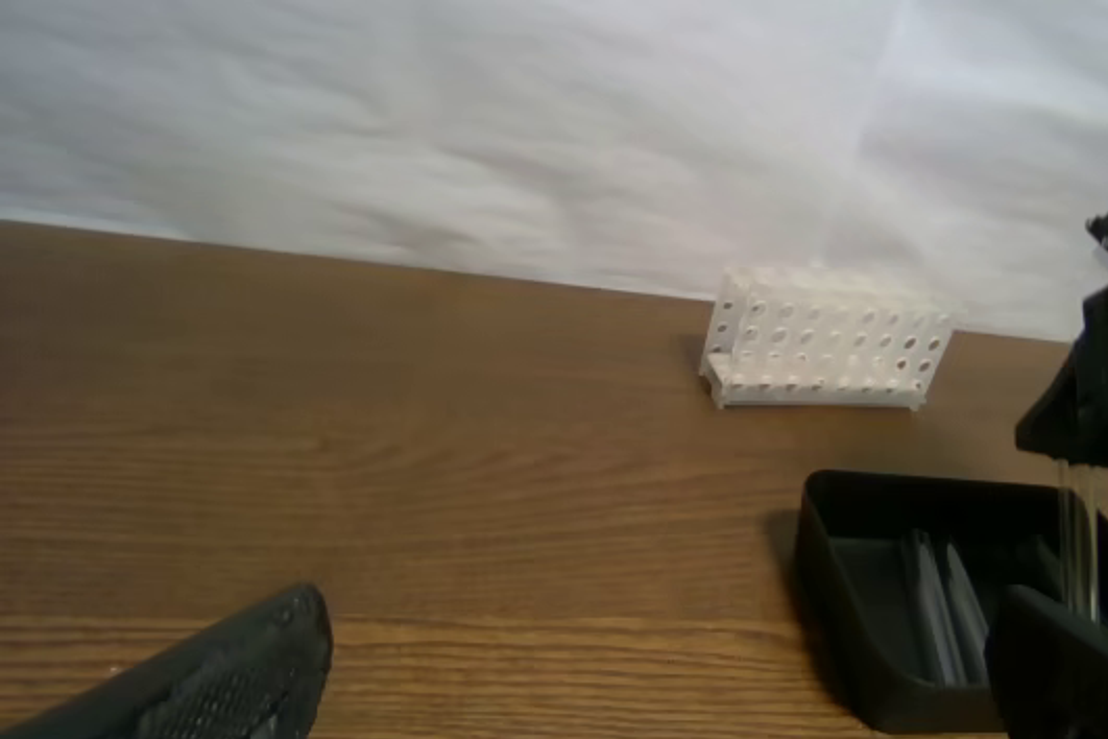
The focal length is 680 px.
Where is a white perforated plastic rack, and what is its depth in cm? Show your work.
Position in the image: (827, 337)
Opposite edges: (708, 336), (948, 339)
Apparent span = √((948 − 708)² + (339 − 336)²) = 240 px
Physical span ≈ 18.2 cm
Distance = focal length × physical span / apparent span = 680 × 18.2 / 240 = 51.6 cm
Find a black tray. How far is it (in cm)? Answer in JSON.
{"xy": [864, 510], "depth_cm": 38.2}
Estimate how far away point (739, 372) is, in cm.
49.8
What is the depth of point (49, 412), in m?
0.367
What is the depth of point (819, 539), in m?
0.340
